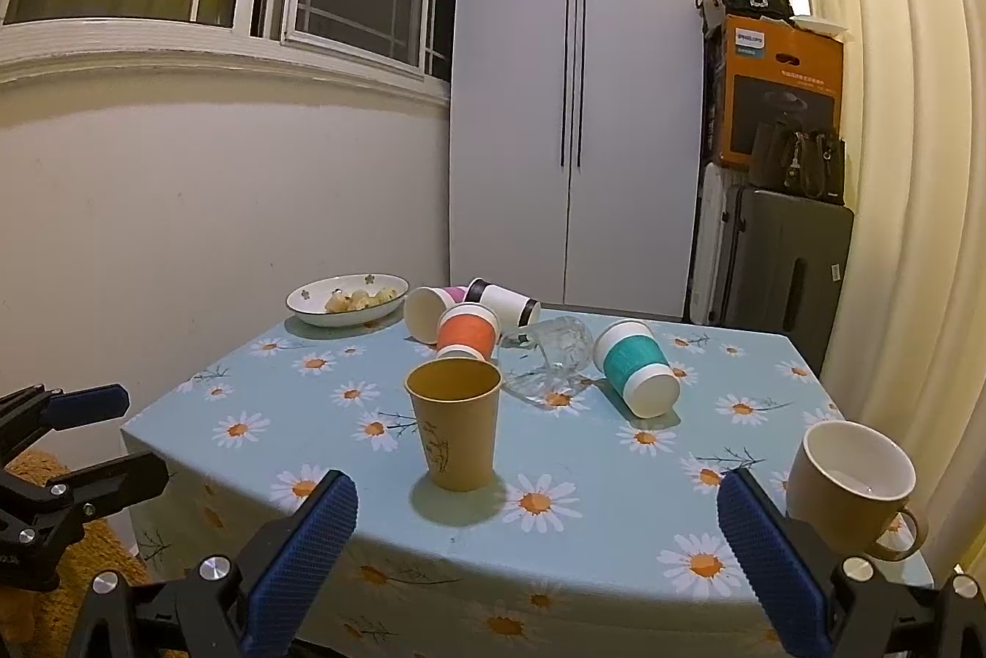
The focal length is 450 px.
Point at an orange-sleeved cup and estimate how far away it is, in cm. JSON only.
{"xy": [468, 330], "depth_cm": 47.9}
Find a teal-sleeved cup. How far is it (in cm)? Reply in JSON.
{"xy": [626, 352], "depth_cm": 44.7}
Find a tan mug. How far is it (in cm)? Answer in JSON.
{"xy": [838, 452], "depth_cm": 29.8}
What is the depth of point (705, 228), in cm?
158.6
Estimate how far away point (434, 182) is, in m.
1.714
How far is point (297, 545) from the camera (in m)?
0.077
